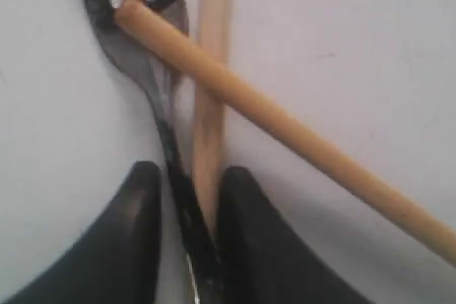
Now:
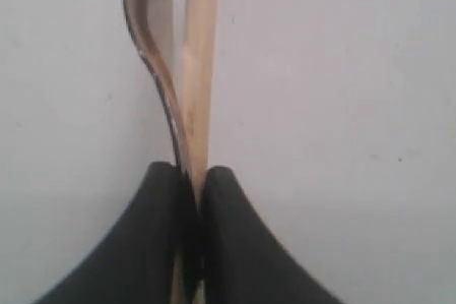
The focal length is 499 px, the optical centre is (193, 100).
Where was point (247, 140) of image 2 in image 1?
hidden
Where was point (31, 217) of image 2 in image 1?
out of view
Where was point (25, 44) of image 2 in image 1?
out of view
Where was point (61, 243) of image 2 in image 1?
out of view
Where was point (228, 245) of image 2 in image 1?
on the gripper
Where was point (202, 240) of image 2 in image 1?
on the gripper
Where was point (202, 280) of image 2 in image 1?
on the gripper
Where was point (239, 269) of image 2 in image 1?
on the gripper
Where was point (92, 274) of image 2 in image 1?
on the gripper
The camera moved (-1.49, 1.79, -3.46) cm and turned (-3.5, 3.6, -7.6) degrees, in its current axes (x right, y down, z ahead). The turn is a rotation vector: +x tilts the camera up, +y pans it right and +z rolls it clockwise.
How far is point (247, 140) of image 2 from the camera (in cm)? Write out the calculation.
Match in image 1: hidden, so can't triangulate
Estimated depth ≈ 16.4 cm
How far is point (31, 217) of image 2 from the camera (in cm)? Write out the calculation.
Match in image 1: out of view, so can't triangulate
Estimated depth ≈ 15.9 cm
